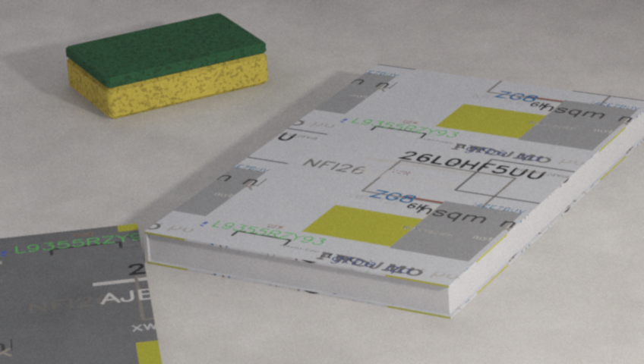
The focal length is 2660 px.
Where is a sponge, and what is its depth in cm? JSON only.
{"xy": [166, 65], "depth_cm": 141.4}
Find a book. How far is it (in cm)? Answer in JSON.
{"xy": [402, 189], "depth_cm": 126.1}
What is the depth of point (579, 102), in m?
1.35
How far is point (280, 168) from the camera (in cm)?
129.3
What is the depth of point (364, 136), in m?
1.32
